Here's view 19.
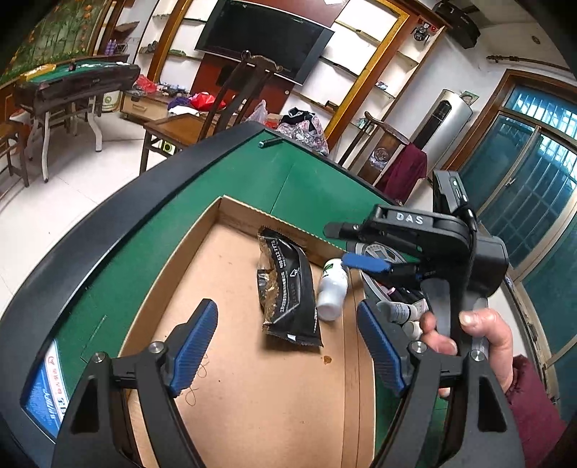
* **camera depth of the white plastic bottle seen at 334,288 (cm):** 23
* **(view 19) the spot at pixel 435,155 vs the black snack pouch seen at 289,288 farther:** spot at pixel 435,155
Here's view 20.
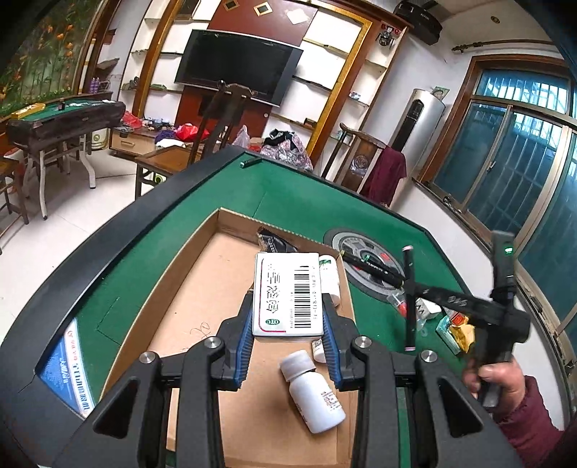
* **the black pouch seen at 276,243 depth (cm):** 30
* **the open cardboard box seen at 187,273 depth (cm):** 24
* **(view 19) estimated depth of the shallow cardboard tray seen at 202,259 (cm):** 22
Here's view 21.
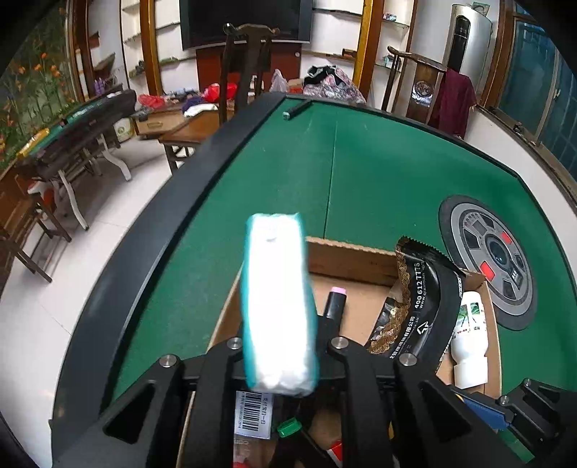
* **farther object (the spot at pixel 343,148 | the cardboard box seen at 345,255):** spot at pixel 343,148
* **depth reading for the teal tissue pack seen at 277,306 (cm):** 8
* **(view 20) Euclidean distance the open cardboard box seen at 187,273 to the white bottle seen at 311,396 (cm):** 19
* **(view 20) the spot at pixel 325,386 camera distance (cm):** 16
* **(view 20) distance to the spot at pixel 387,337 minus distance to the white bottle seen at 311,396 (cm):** 13
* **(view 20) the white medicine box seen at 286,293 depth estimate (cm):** 10
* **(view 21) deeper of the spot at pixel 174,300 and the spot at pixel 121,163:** spot at pixel 121,163
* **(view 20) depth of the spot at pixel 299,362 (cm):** 17
